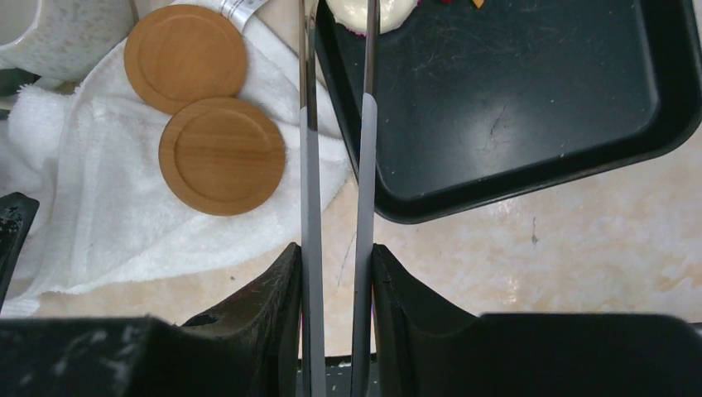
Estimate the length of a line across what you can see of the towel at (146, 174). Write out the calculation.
True size ≈ 19.0 cm
Edges: (115, 47), (171, 276)
Size in pixels = √((171 - 115)² + (276 - 47)²) = 236 px
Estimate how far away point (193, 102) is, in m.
0.261
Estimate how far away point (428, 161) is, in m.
0.287
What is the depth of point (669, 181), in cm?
26.6
